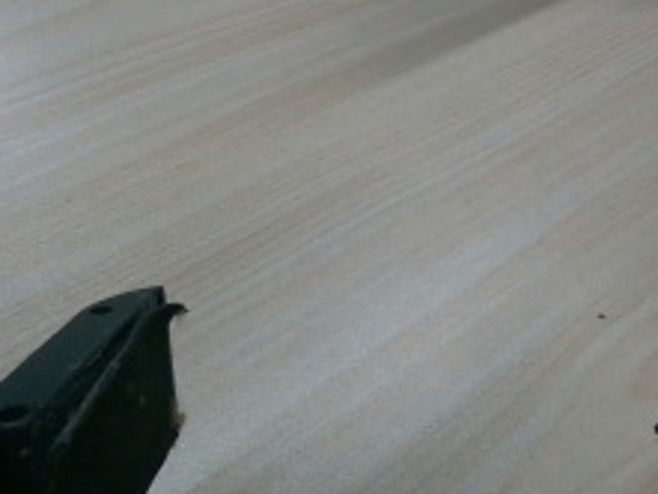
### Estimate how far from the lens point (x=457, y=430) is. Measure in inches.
5.1 inches

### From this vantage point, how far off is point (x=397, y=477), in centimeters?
12.2 centimeters

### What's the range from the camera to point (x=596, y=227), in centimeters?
16.7 centimeters

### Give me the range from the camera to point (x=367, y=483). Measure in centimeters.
12.1 centimeters

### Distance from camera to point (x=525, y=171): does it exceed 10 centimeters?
yes

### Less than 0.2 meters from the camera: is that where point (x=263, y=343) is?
yes

